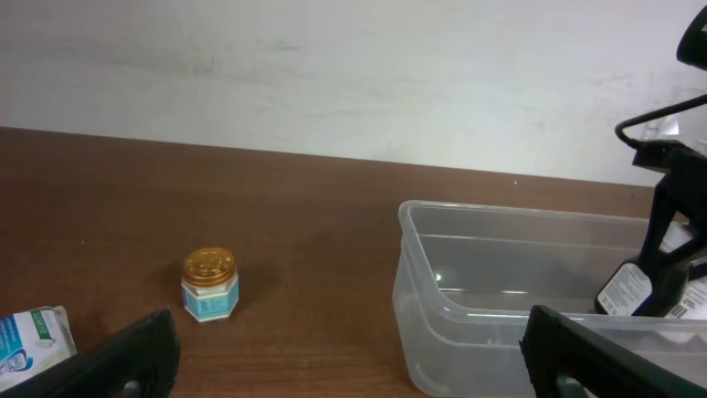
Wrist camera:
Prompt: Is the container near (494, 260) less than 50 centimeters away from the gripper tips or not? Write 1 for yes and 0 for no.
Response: 1

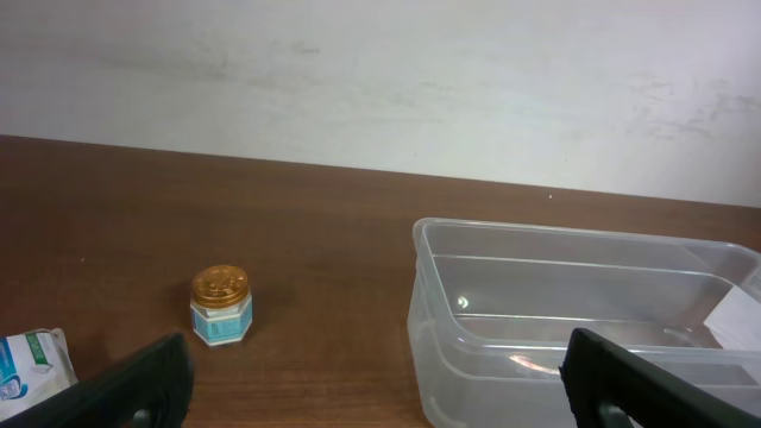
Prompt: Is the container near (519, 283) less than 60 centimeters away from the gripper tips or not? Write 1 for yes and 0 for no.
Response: 1

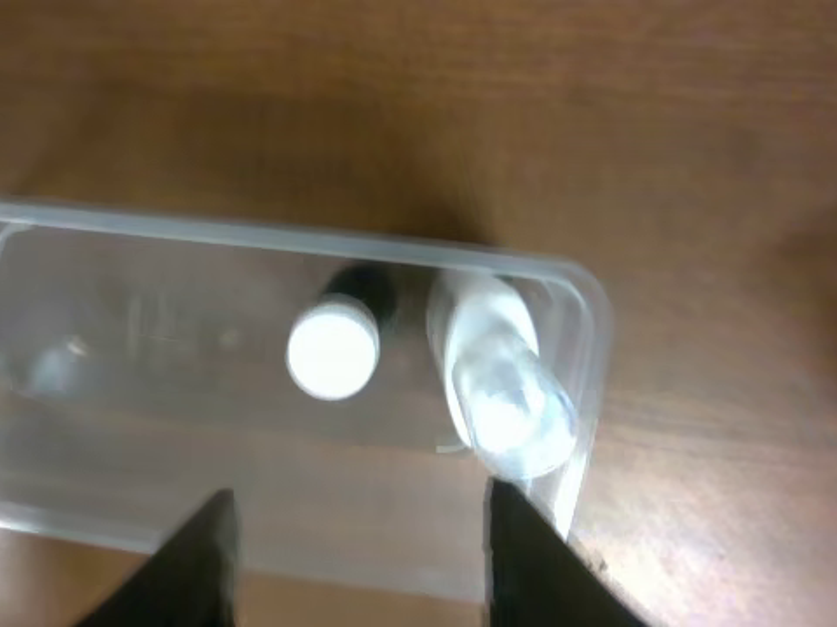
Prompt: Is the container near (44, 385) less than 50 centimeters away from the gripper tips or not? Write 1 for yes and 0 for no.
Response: 1

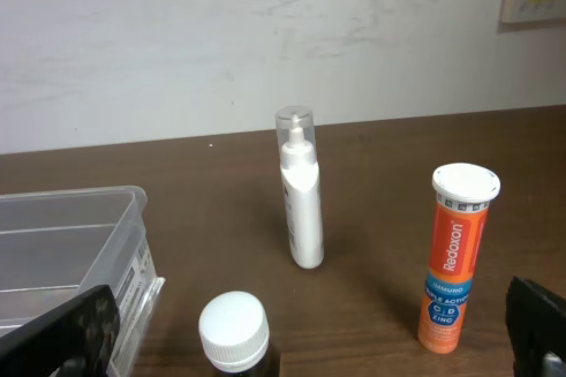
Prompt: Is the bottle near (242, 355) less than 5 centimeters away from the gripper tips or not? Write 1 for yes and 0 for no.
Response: 0

